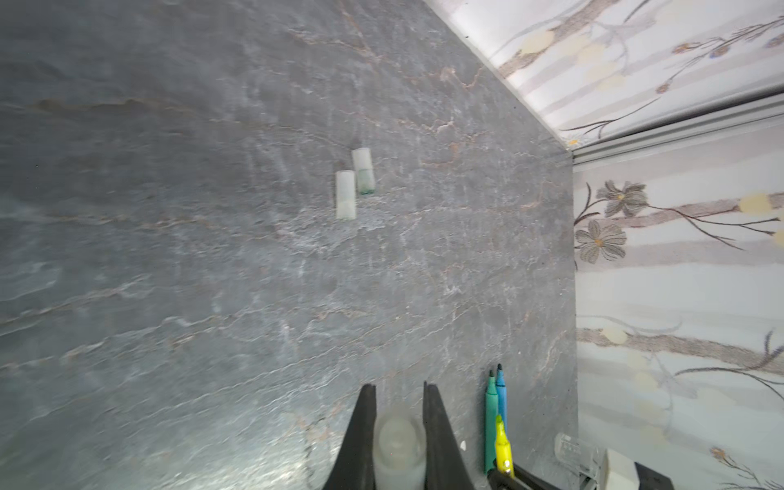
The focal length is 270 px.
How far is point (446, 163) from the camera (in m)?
0.33
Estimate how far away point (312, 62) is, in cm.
21.7
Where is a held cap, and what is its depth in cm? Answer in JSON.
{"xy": [398, 441], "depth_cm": 6.9}
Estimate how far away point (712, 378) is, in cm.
51.8
